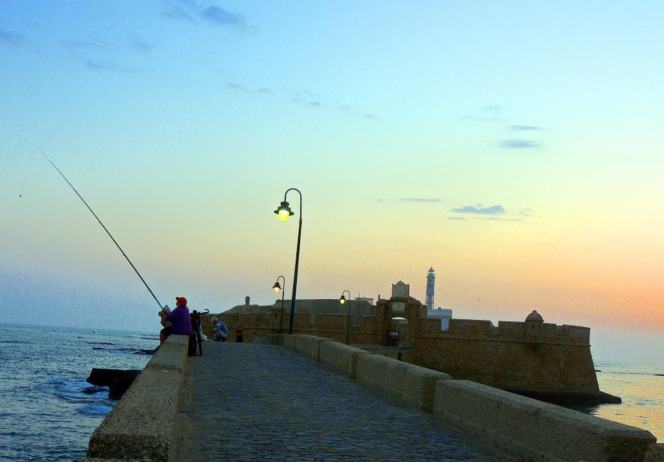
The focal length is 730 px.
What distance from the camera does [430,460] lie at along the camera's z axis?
712 centimetres

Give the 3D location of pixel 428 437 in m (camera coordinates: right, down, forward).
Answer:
(1.12, 2.39, 8.38)

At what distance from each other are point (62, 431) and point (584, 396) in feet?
112

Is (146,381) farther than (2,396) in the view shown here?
No

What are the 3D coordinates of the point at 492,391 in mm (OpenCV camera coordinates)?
(1910, 1910, 8633)

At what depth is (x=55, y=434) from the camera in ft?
94.0

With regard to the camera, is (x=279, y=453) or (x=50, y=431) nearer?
(x=279, y=453)

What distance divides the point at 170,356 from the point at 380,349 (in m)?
28.8

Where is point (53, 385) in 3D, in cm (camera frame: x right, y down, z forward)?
(-1912, 1057, 4981)

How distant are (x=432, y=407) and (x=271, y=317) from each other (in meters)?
41.1

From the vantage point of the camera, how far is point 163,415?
569cm

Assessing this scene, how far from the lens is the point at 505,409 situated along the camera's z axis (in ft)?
25.9

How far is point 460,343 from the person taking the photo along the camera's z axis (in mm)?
48844

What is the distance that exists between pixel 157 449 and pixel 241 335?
31026 mm

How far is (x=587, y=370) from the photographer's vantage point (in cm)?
4950

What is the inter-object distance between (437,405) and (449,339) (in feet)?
130

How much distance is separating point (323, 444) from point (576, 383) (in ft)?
147

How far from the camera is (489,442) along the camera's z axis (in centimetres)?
812

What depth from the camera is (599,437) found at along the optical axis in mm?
5980

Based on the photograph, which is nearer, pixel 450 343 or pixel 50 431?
pixel 50 431

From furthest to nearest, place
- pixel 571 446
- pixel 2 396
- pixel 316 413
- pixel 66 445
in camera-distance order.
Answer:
pixel 2 396 → pixel 66 445 → pixel 316 413 → pixel 571 446

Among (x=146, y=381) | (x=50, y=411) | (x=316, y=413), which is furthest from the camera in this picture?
(x=50, y=411)

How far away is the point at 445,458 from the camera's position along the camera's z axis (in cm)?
725
